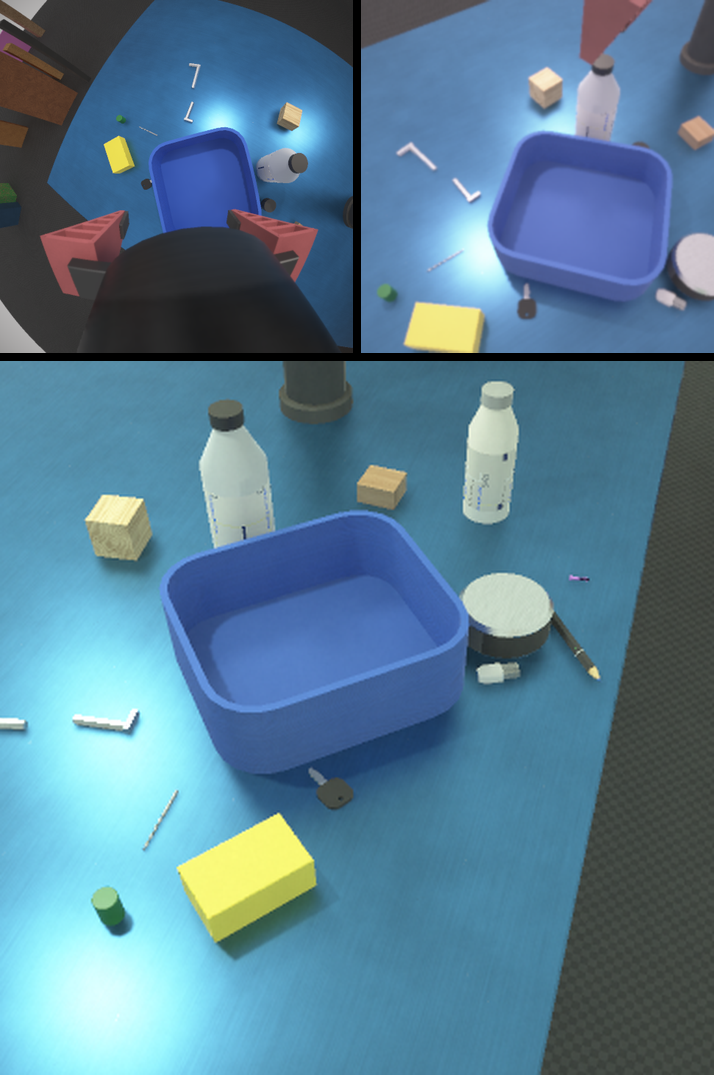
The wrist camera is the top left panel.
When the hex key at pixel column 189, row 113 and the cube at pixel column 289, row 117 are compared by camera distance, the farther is the hex key.
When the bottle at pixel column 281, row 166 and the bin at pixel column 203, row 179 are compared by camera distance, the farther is the bin.
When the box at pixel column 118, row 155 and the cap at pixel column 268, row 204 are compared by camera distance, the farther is the box.
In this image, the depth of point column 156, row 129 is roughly 44.9 cm.
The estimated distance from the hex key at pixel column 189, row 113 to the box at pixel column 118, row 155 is 20.4 cm.
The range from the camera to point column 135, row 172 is 45.9 cm.
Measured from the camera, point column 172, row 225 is 42.2 cm away.
